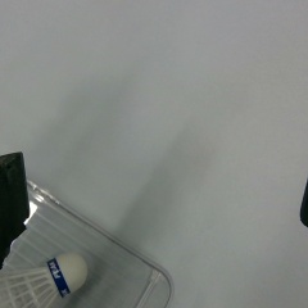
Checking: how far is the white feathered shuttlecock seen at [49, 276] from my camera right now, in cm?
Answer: 17.8 centimetres
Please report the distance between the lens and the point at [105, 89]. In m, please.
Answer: 0.242 metres
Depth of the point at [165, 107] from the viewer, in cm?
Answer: 24.1 centimetres
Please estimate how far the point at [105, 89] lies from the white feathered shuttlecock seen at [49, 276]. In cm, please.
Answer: 15.4 centimetres
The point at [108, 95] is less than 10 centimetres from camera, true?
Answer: No
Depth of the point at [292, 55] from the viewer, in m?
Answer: 0.260 metres
